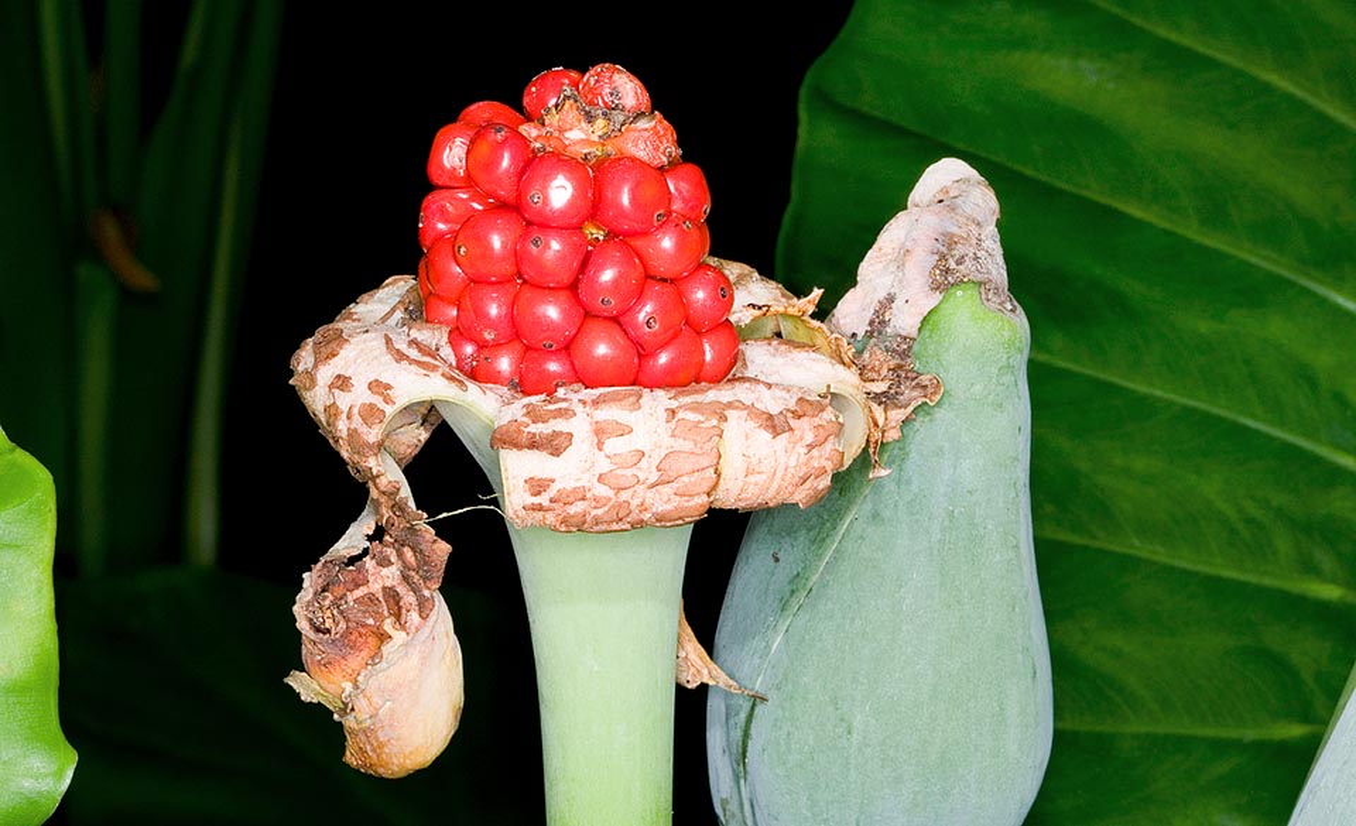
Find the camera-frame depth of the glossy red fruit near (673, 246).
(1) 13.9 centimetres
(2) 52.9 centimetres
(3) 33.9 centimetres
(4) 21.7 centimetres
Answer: (3)
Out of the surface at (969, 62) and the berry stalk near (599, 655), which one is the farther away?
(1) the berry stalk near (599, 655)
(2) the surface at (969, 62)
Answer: (2)
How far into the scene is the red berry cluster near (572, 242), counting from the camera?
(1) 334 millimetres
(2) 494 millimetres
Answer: (1)
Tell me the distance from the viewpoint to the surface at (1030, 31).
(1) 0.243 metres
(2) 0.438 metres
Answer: (2)
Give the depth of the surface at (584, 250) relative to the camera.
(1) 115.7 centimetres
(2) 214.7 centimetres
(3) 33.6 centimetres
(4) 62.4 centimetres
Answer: (3)
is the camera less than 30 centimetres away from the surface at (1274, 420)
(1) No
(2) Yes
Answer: (1)
